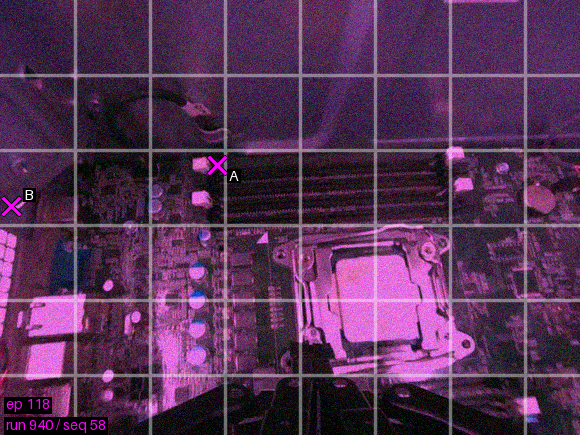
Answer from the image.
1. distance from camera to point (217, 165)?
I'd say 20.4 cm.
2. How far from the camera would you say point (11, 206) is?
Around 15.0 cm.
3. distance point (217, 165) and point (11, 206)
Close to 9.8 cm.
